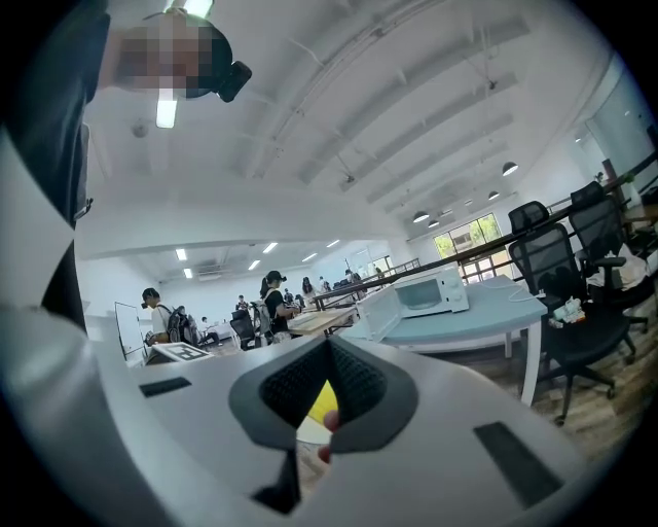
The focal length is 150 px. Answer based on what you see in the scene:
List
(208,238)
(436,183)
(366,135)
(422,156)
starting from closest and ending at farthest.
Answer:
(208,238), (366,135), (422,156), (436,183)

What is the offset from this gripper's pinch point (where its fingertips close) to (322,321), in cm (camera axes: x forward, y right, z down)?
(175.4, -8.3, 71.4)

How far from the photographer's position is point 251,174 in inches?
97.63

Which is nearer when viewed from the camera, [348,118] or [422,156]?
[348,118]

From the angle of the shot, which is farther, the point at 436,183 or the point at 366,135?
the point at 436,183

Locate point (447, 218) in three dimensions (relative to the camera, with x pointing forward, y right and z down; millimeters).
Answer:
(5689, 5128, -1797)

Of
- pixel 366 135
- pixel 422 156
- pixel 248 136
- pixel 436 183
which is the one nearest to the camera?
pixel 248 136

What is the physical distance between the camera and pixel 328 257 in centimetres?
583.7

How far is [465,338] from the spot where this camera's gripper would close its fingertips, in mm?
824

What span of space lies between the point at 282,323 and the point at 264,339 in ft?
0.911

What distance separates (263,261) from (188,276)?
9.675 feet

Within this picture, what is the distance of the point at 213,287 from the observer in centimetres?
530.7

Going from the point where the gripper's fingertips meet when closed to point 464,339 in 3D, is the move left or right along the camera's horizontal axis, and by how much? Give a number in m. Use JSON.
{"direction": "right", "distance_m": 0.629}

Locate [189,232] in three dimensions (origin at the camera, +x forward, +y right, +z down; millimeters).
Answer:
(1798, -2035, -408)

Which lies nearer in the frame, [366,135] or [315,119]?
[315,119]

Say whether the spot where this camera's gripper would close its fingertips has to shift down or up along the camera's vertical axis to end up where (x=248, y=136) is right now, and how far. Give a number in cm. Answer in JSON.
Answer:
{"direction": "up", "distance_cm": 175.1}

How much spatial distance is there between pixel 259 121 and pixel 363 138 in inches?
88.61

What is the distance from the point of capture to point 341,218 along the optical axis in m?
4.315

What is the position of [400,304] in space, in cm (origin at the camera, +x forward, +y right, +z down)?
(102.2, 50.1, 31.1)

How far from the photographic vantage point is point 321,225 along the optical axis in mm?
3684

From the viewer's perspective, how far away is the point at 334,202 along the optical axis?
4332 millimetres

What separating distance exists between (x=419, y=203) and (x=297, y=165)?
219.54 inches

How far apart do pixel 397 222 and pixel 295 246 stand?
453.0 centimetres

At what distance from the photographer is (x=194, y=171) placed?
1.982 meters

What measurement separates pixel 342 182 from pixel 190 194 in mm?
3800

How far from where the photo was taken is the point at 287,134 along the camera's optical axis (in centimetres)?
193.8

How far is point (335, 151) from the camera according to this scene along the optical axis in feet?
9.198
